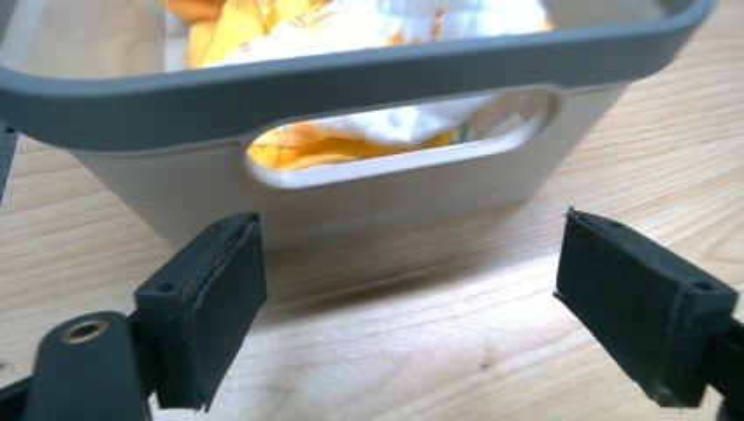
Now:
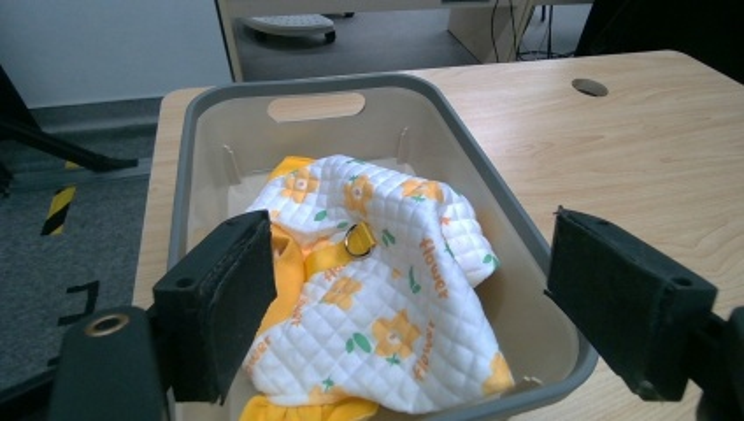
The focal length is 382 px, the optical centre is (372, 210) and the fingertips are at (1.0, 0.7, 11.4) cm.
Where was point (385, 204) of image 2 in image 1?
out of view
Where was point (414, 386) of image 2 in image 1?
[413, 110]
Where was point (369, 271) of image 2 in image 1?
[349, 5]
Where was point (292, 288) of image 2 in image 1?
[246, 38]
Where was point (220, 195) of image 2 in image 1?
out of view
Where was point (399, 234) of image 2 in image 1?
out of view
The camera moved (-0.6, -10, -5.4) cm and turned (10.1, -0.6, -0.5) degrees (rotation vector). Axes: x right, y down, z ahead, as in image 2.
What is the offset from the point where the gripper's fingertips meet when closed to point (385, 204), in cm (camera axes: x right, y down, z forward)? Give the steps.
Match in image 1: out of view, so can't triangulate
Depth by eye ~ 22.9 cm
Right of the camera = (x - centre x) * depth / focal length = (385 - 372) * 22.9 / 382 = 0.8 cm
Down from the camera = (y - centre y) * depth / focal length = (204 - 210) * 22.9 / 382 = -0.4 cm
Offset = (right, down, depth) - fingertips = (0.8, -0.4, 22.9) - (1.0, 0.7, 11.4) = (-0.2, -1.1, 11.5) cm
Between the fingers? no
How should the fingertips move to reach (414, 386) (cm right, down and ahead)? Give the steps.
Match in image 1: (413, 110)
Lens distortion: small
Corrected for the turn = (413, 110) rotated by (-10.1, 0.6, 0.5) degrees = (416, 180)
Parallax in y = 180 - 386 = -206 px
Pixels from centre = 180 - 210 = -30 px
Depth = (focal length * move down - pixels from centre * move ahead) / parallax = (382 * (-10) - (-30) * (-5.4)) / (-206) = (-3820 - 162) / (-206) = -3982 / (-206) = 19.3 cm
Right of the camera = (x - centre x) * depth / focal length = (414 - 372) * 19.3 / 382 = 2.1 cm
Down from the camera = (y - centre y) * depth / focal length = (386 - 210) * 19.3 / 382 = 8.9 cm
Offset = (right, down, depth) - fingertips = (2.1, 8.9, 19.3) - (1.0, 0.7, 11.4) = (1.1, 8.2, 7.9) cm
Between the fingers? no
